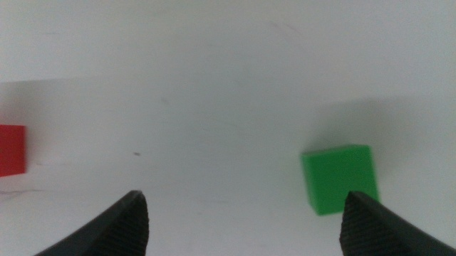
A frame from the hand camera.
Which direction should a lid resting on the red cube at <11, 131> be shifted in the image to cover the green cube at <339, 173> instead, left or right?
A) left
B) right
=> B)
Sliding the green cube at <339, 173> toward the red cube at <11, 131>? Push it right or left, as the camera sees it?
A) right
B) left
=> B)
